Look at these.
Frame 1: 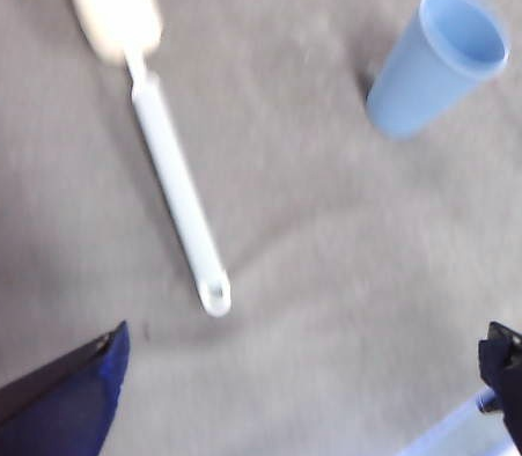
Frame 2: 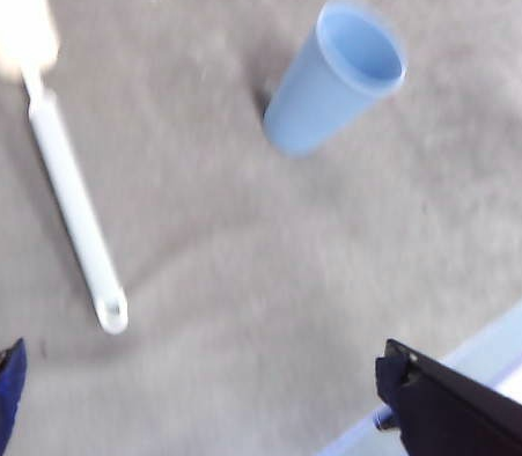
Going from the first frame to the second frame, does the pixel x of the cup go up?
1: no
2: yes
1
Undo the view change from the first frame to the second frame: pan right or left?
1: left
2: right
1
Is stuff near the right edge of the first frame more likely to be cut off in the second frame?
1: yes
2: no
2
